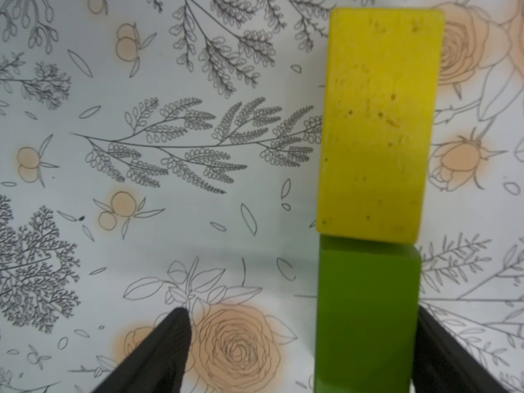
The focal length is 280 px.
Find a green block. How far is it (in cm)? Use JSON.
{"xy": [366, 322], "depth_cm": 8.2}
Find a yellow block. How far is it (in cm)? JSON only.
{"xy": [378, 123], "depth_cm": 7.5}
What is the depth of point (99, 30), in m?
0.111
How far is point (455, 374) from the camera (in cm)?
6.8
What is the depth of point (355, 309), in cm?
8.2
